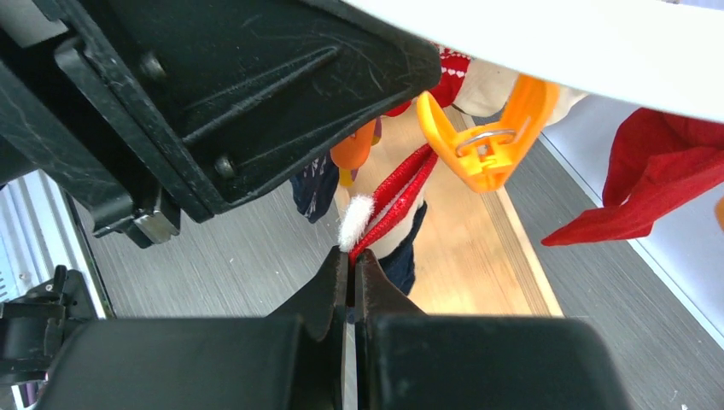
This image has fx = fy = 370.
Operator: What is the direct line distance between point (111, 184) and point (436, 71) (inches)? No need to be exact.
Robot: 4
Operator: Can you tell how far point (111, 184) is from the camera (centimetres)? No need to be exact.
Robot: 8
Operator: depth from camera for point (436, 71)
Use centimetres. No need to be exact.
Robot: 11
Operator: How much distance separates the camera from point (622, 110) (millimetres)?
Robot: 509
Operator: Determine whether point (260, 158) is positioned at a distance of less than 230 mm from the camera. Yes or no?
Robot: Yes.
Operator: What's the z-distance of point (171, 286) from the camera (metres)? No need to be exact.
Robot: 0.52
